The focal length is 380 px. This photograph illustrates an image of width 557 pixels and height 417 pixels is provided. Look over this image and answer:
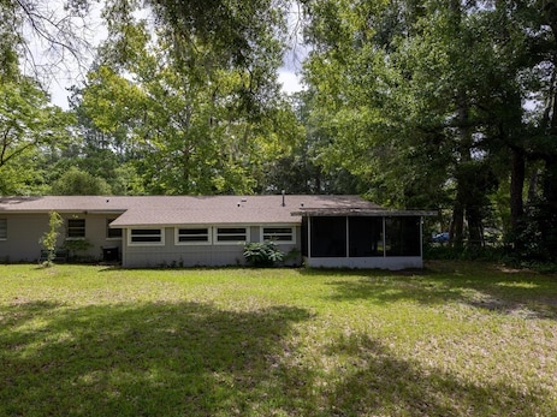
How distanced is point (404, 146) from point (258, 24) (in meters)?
9.27

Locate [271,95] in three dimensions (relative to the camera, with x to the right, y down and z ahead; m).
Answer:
(-0.18, -2.42, 8.29)

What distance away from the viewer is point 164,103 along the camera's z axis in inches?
956

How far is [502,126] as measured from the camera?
1377 cm

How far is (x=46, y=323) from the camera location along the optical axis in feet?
20.0

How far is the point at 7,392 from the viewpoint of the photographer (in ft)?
12.1

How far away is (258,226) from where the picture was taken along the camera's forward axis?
15584 mm

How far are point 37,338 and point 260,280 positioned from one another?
6.82 meters

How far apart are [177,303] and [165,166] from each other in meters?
18.5

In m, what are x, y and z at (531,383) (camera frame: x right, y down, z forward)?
(2.88, 2.03, 4.66)

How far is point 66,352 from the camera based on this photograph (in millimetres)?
4796

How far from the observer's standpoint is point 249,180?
1048 inches

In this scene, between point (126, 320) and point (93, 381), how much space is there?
2.58 metres

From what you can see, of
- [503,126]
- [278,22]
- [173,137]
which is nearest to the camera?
[278,22]

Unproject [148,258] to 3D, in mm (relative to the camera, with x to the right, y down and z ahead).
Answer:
(-5198, 2013, 14752)

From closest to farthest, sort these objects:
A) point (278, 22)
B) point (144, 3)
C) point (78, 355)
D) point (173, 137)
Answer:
point (78, 355)
point (144, 3)
point (278, 22)
point (173, 137)

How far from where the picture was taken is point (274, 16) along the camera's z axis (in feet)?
24.4

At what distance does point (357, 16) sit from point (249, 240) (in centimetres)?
956

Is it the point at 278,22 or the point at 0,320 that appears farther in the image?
the point at 278,22

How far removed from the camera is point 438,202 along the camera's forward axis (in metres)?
20.3

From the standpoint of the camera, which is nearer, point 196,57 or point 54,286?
point 196,57

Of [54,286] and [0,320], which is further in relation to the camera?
[54,286]

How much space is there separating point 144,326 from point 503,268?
44.3ft
